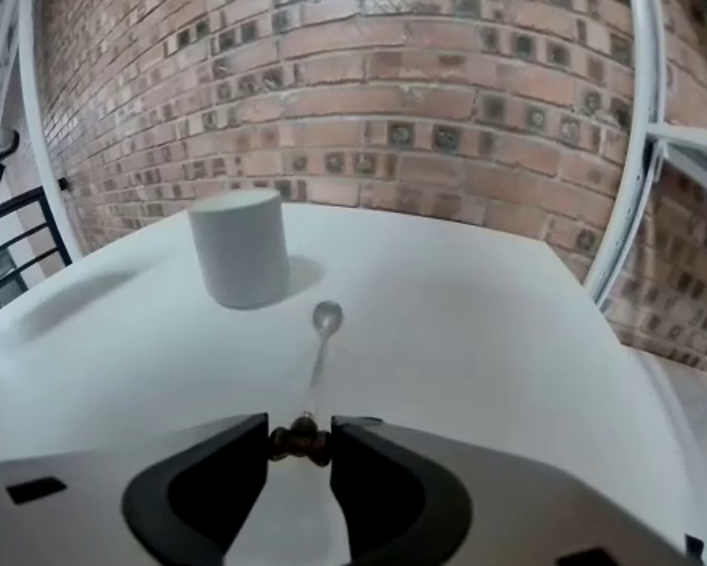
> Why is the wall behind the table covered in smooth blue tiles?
The wall isn't covered in blue tiles; it is made of reddish bricks.
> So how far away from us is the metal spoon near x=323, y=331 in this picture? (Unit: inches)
7.5 in
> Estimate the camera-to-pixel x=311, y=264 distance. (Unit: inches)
11.2 in
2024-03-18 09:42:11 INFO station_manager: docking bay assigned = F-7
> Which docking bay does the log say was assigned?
The log says docking bay F-7 was assigned.
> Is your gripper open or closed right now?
Mostly closed, around something small and brown
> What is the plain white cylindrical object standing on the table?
It looks like a white cup.
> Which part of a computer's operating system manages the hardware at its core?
The kernel
